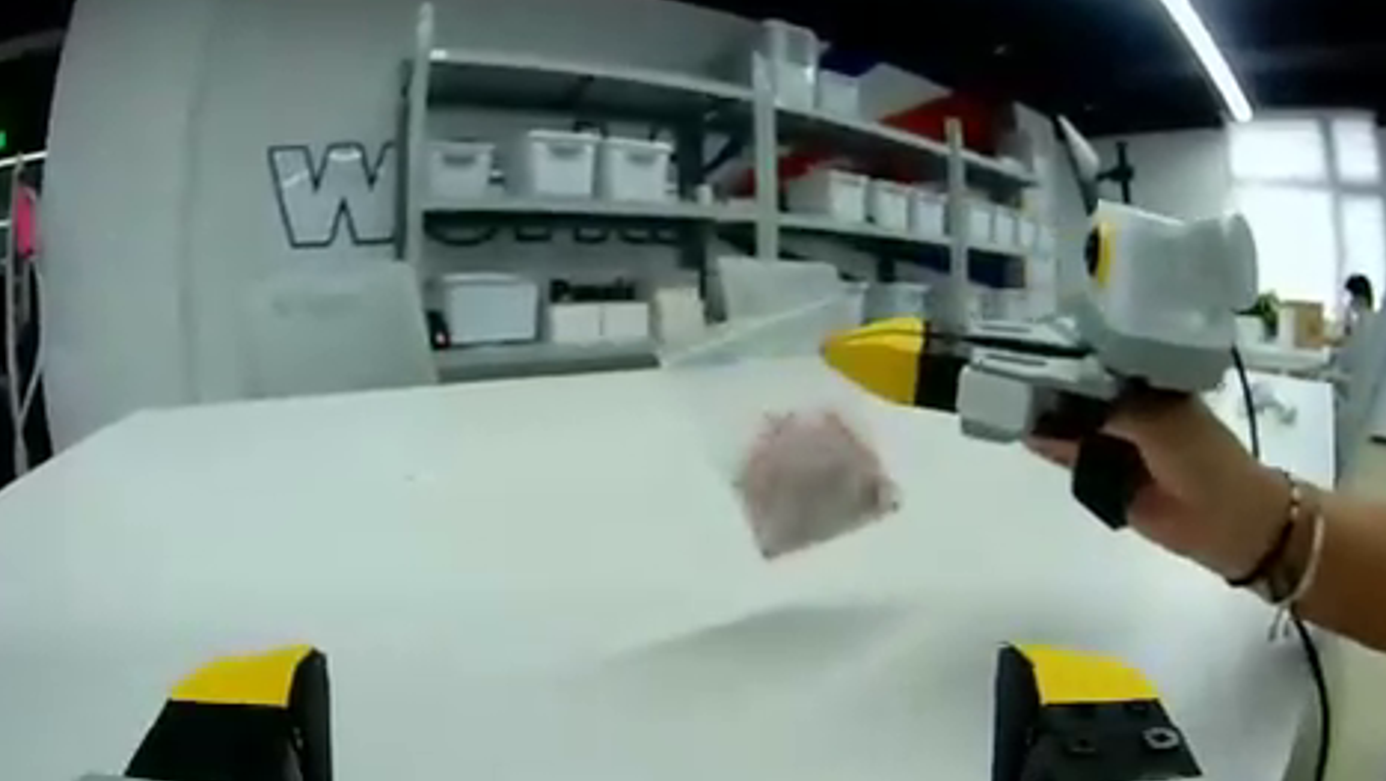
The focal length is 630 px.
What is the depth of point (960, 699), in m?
0.220
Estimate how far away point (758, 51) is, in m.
2.644
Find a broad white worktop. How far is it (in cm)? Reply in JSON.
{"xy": [589, 651], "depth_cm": 27.6}
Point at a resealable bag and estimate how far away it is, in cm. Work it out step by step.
Location: (811, 473)
Opposite edges: (757, 319), (835, 534)
Size in pixels = √((835 − 757)² + (534 − 319)²) = 229 px
Actual size ≈ 10.6 cm
Distance from the camera = focal length × actual size / size in pixels = 630 × 10.6 / 229 = 29.2 cm
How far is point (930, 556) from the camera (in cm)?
36.9
